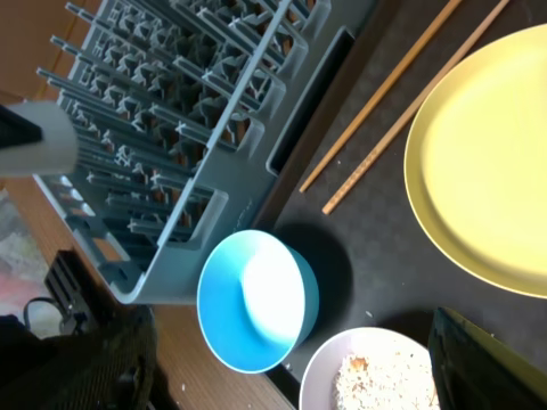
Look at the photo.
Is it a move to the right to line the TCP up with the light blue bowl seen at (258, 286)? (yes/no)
No.
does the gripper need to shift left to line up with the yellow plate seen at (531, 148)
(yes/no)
No.
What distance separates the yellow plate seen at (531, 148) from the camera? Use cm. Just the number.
26
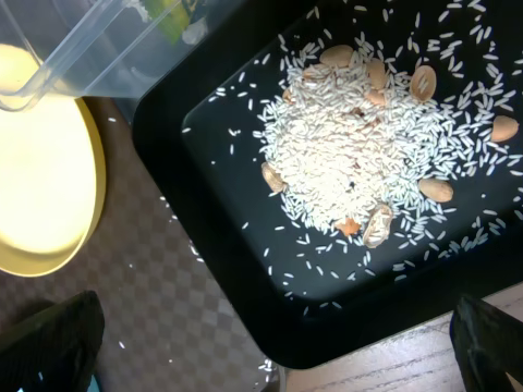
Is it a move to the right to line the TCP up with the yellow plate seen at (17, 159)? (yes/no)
No.
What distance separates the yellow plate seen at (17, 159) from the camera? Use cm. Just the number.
30
